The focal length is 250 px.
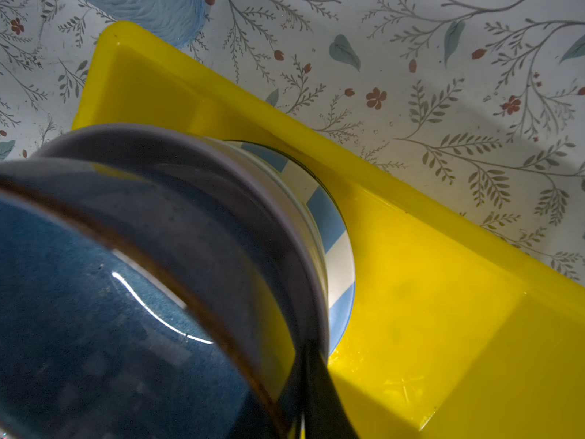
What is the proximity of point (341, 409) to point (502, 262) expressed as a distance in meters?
0.12

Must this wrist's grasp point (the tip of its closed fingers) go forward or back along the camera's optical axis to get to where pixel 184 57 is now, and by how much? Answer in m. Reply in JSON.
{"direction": "forward", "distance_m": 0.036}

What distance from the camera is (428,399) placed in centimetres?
24.5

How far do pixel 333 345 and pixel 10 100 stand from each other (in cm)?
39.8

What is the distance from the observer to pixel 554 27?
0.609ft

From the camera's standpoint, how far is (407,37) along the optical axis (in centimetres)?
20.0

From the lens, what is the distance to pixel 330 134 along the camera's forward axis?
0.724 feet

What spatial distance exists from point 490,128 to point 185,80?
234mm

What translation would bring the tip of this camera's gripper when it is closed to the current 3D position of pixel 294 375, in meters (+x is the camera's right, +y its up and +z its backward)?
(0.002, 0.004, 0.019)

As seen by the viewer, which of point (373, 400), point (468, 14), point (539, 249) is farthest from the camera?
point (373, 400)

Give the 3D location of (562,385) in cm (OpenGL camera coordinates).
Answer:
(18.1, -10.4, -16.7)

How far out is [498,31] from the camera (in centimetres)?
19.1

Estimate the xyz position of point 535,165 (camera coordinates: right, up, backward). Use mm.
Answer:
(202, 42, -203)

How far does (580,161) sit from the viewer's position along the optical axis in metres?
0.20

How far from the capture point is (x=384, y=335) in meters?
0.24

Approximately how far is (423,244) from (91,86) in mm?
264

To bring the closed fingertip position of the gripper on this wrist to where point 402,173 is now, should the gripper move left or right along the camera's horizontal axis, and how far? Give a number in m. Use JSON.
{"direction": "right", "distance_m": 0.099}

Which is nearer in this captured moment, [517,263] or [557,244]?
[517,263]

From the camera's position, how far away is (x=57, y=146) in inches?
3.69

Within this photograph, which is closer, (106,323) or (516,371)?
(106,323)

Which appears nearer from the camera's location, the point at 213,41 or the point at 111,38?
the point at 111,38

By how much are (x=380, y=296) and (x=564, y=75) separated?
22.2 centimetres

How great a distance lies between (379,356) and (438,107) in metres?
0.22

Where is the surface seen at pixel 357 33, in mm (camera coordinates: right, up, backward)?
(54, 147, -204)

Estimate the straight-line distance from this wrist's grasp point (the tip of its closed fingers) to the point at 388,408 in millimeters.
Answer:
227

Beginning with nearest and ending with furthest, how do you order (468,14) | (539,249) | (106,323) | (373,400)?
(106,323), (468,14), (539,249), (373,400)

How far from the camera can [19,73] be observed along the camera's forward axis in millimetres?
251
